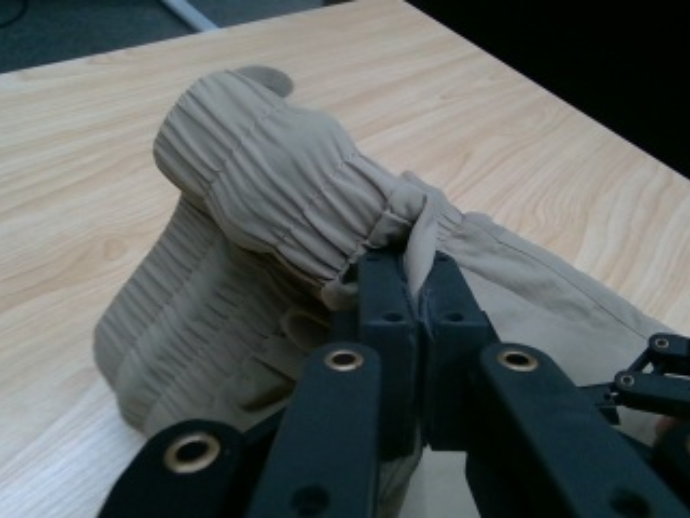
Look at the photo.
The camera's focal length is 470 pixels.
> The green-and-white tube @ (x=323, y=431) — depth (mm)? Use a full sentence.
I'd need a view that shows the green-and-white tube, and this one doesn't.
> How much distance lies between the spot at (x=72, y=186) and the spot at (x=268, y=48), point to point (mm)? Use a full sentence.
The Euclidean distance from the spot at (x=72, y=186) to the spot at (x=268, y=48) measures 218 millimeters.
> depth check: the spot at (x=688, y=335) vs the spot at (x=134, y=29), which is farther
Use a full sentence.
Between the spot at (x=688, y=335) and the spot at (x=134, y=29), the greater distance from the camera belongs to the spot at (x=134, y=29).
> need distance the spot at (x=311, y=208) to the gathered elastic waistband @ (x=268, y=182)
[mm] Use a full sentence.
The segment joining the spot at (x=311, y=208) and the gathered elastic waistband @ (x=268, y=182) has a length of 12 millimeters.
